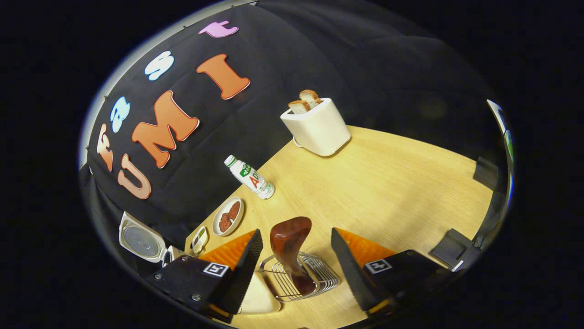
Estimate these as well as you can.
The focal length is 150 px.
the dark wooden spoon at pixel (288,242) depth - 3.7 in
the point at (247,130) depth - 26.2 in
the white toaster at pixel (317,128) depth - 14.0 in
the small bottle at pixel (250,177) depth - 16.0 in
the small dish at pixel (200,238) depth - 20.2 in
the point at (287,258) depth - 4.1 in
